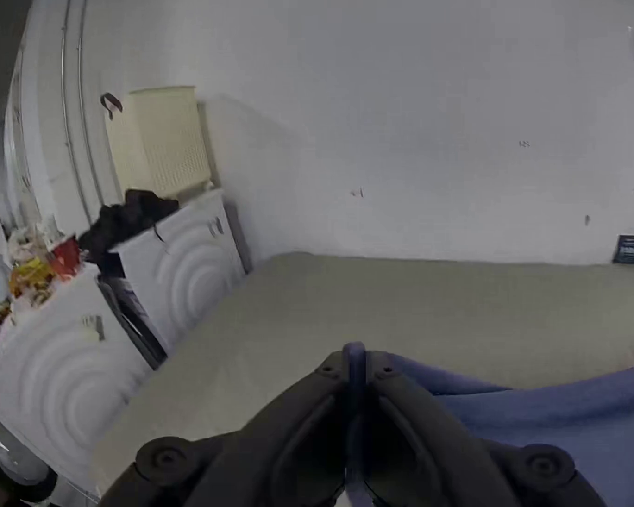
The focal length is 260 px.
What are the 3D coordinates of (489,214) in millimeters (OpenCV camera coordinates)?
(651, -148, 843)

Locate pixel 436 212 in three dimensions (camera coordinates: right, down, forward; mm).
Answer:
(458, -159, 930)

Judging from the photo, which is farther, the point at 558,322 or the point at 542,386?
the point at 558,322

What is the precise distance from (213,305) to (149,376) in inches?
16.93

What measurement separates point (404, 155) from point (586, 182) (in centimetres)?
75.5

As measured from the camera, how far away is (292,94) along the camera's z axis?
0.930 meters

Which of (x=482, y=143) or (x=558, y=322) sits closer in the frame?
(x=558, y=322)

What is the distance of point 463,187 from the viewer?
842 mm

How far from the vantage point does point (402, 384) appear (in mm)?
82

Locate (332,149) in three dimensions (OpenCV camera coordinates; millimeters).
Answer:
(54, -409, 979)

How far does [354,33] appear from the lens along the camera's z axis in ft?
2.379

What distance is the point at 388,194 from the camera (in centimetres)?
97.8

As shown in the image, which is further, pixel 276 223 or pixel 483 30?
pixel 276 223

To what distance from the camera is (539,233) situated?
0.780 meters

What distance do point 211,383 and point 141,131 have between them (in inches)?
34.88

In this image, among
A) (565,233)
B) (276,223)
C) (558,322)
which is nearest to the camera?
(558,322)

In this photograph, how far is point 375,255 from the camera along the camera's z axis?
112.8cm

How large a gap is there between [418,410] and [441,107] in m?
0.960

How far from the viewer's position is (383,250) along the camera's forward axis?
1101 mm

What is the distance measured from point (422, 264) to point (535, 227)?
1.616ft

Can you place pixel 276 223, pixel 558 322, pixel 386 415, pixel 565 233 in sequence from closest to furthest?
1. pixel 386 415
2. pixel 558 322
3. pixel 565 233
4. pixel 276 223

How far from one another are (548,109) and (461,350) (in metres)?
0.873

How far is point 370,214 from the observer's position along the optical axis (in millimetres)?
1047
